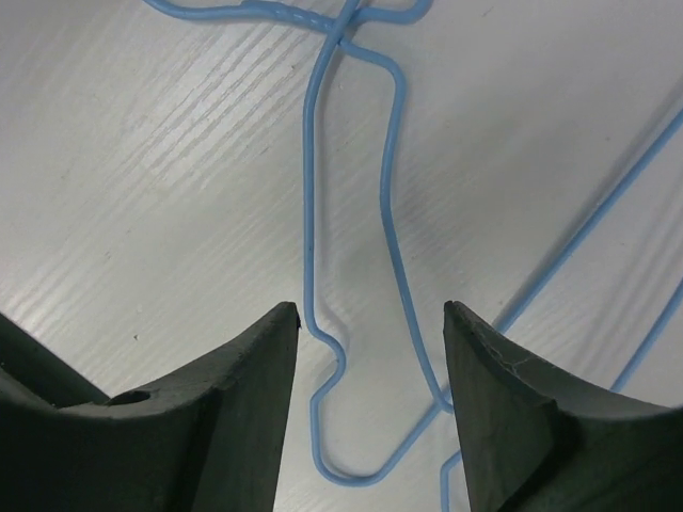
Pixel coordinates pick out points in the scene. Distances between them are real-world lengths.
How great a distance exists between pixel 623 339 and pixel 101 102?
0.741 feet

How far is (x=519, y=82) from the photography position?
0.159 metres

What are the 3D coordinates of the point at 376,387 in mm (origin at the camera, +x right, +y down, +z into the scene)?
(16, 58, 202)

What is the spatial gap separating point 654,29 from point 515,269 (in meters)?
0.097

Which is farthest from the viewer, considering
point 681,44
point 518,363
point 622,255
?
point 622,255

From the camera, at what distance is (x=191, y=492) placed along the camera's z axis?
0.067 metres

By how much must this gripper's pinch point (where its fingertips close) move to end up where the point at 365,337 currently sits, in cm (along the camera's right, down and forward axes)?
(0.1, 1.7, 4.5)

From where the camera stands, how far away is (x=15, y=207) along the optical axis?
18.6 centimetres

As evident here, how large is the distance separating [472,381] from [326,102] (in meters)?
0.109

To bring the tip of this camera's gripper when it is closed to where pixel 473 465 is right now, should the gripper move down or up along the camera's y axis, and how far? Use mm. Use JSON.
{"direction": "down", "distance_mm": 33}

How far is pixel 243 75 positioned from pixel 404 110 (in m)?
0.058

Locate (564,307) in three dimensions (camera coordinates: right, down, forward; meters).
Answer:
(0.092, 0.021, 0.184)

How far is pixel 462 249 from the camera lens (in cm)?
17.9

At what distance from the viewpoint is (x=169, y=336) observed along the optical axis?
0.200m

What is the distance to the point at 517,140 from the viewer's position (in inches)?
6.50

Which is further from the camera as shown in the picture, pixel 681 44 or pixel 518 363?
pixel 681 44

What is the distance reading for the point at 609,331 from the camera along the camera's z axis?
0.612 feet

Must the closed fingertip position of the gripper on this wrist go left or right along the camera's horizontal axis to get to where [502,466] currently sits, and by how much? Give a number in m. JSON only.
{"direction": "right", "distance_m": 0.020}

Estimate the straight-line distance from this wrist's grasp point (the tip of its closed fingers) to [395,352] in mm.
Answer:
54

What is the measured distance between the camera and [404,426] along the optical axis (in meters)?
0.208

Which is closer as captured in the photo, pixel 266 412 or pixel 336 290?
pixel 266 412

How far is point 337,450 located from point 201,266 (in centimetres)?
10.5

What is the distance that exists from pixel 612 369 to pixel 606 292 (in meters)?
0.037

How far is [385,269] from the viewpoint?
184 millimetres

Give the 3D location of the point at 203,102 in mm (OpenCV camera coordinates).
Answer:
(-49, -55, 169)

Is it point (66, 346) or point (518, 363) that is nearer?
point (518, 363)

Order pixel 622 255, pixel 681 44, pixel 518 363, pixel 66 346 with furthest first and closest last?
1. pixel 66 346
2. pixel 622 255
3. pixel 681 44
4. pixel 518 363
